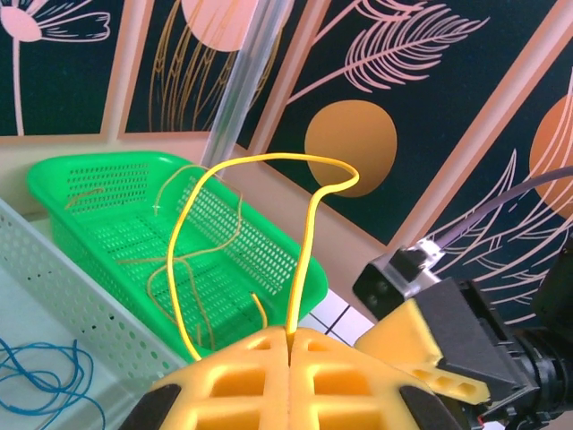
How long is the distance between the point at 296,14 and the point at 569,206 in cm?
54.4

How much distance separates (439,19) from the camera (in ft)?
1.75

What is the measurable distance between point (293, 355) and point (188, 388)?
23mm

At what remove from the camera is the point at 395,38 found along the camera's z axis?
57.0cm

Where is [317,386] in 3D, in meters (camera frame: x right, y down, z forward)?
(0.007, 0.034, 0.071)

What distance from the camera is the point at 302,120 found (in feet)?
2.25

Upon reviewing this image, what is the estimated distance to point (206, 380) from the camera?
6.8 centimetres

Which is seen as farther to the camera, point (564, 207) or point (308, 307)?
point (564, 207)

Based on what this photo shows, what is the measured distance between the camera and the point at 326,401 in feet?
0.20

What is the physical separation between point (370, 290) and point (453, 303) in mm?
96

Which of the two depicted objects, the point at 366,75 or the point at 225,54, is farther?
the point at 225,54

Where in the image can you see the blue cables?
(45, 381)

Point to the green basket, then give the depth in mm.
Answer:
(81, 170), 492 mm

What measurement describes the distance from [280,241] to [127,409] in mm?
291

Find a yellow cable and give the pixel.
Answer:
(277, 157)

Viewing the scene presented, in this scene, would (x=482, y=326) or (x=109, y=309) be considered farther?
(x=109, y=309)

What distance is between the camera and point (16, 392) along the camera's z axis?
1.038ft

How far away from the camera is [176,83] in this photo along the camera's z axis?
0.60 m

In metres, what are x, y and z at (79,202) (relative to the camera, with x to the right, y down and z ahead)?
(-0.297, -0.022, 0.508)

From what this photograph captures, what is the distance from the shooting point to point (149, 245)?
545mm
